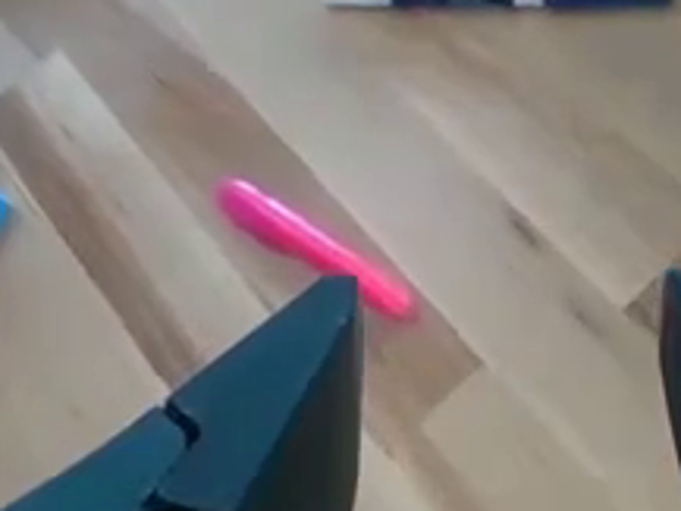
### Say which is nearer to the lens: the spot at (418, 277) or the spot at (32, 155).
the spot at (418, 277)

### Give me the depth of the spot at (32, 274).
15.9 in

### Report the point-to-point distance between the spot at (418, 277) and the spot at (32, 274).
6.0 in

### What's the z-distance of the spot at (152, 217) from the camera?
15.6 in

### Can you tell how far the spot at (54, 148) is from the camera?
16.6 in

### Depth of the spot at (80, 211) from the viewer?
16.0 in

### Report the point-to-point distance between the spot at (152, 217) and the spot at (54, 148).
2.3 in

### So how far away from us is the spot at (42, 242) in this picture?
16.0 in

